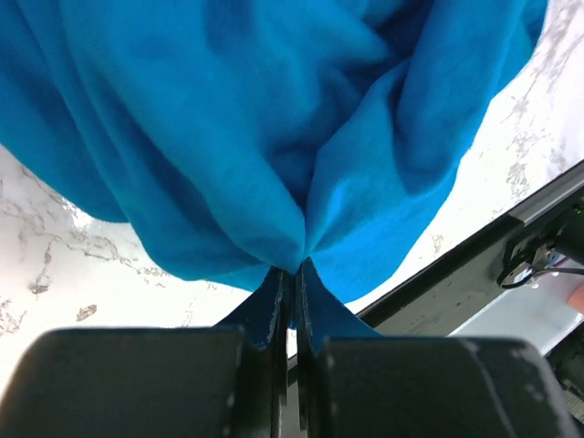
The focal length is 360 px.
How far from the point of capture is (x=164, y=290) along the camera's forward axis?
0.617 feet

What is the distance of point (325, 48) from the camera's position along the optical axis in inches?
5.90

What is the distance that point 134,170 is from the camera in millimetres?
123

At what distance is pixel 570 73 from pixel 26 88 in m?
0.361

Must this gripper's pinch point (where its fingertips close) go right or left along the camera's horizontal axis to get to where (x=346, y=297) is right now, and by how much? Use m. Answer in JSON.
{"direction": "right", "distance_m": 0.029}

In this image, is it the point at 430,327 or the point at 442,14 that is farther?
the point at 430,327

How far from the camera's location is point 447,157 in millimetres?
153

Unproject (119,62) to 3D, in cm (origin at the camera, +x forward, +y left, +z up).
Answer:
(10.3, 5.2, 4.6)

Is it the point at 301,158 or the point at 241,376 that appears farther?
the point at 301,158

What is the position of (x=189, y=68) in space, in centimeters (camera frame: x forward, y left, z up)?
(11.7, 3.6, 5.0)

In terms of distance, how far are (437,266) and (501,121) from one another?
0.145 metres

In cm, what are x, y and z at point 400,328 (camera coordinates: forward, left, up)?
(35.4, -10.2, -10.7)

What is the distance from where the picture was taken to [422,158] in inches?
6.08

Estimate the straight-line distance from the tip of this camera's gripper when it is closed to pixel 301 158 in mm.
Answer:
49

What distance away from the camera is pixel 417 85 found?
0.146 metres

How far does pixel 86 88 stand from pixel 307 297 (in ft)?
0.306

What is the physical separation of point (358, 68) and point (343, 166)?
0.165 feet

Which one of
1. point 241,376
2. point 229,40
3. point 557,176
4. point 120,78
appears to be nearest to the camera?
point 241,376

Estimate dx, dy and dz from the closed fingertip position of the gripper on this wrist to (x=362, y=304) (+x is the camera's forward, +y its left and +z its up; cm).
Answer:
(15.0, -5.6, -5.1)

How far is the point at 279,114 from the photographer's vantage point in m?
0.151

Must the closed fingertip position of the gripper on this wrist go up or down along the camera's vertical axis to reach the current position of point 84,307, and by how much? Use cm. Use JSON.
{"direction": "down", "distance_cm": 2.3}

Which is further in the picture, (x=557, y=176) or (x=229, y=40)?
(x=557, y=176)

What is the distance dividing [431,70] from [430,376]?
0.140 m

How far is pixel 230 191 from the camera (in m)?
0.122

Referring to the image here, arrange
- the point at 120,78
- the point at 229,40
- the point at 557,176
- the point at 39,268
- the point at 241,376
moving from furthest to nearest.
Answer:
the point at 557,176 > the point at 39,268 > the point at 229,40 > the point at 120,78 > the point at 241,376

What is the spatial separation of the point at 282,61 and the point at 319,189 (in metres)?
0.053

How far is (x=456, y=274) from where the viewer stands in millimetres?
361
